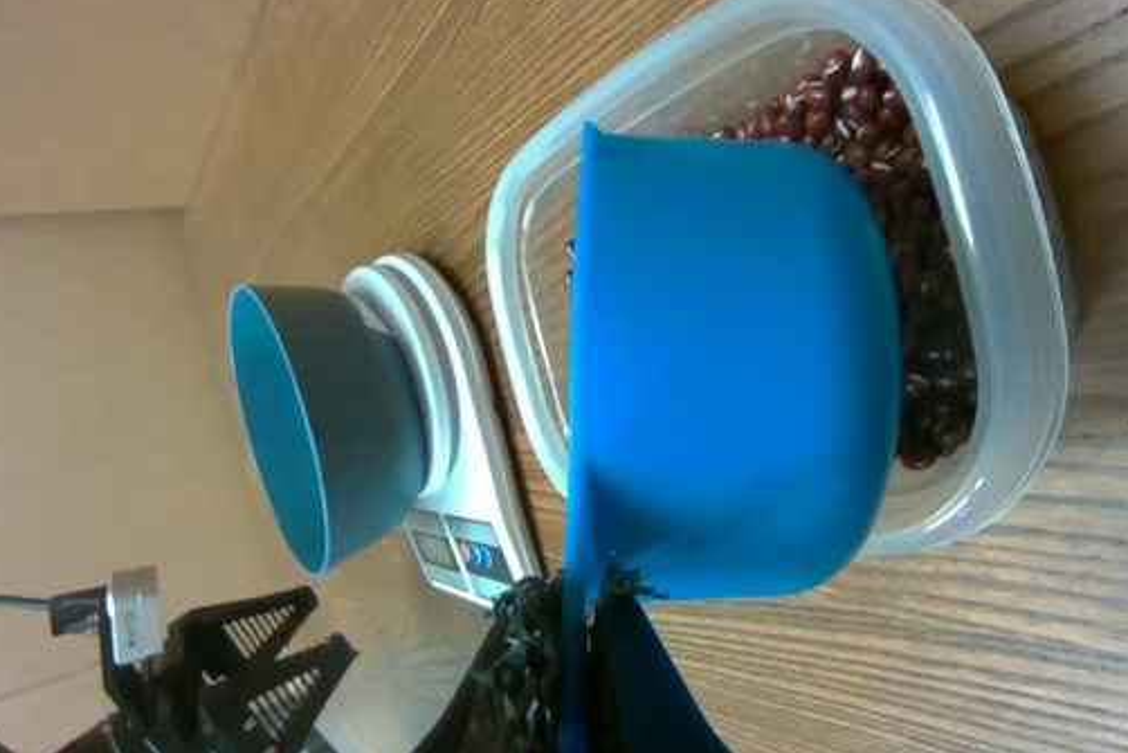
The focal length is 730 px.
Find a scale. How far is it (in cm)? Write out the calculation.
Pixel: (466, 524)
Endpoints: (392, 254), (489, 608)
Span in pixels = √((489 - 392)² + (608 - 254)²) = 367 px
Real span ≈ 22.1 cm
Depth = focal length · real span / span in pixels = 730 · 22.1 / 367 = 44.0 cm
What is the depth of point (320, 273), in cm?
61.7
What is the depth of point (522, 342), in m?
0.237
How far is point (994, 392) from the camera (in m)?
0.117
